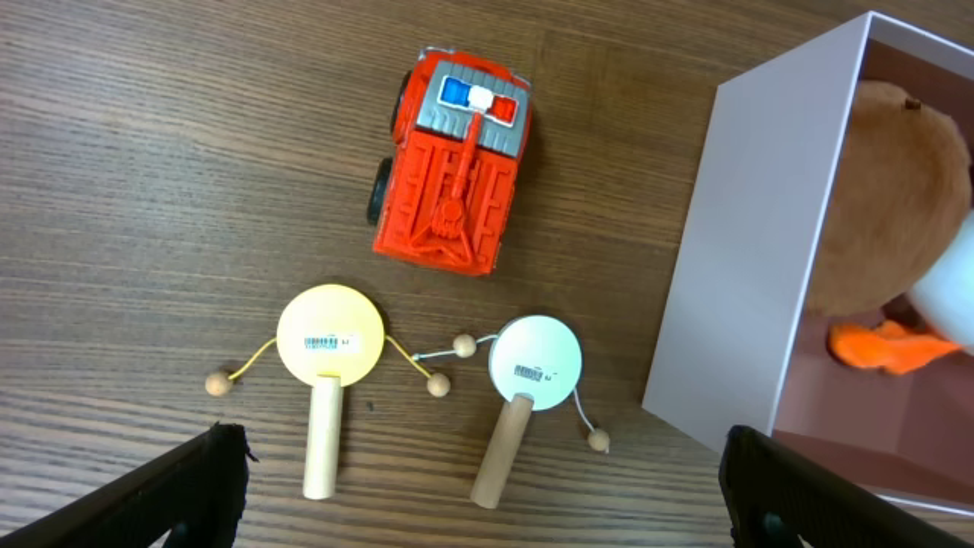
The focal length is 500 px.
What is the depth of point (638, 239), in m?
0.279
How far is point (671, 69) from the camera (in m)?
0.278
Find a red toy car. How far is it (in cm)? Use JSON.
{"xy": [461, 114], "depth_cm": 18.6}
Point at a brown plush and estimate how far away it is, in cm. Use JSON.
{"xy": [901, 189], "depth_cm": 21.3}
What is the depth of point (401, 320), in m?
0.253
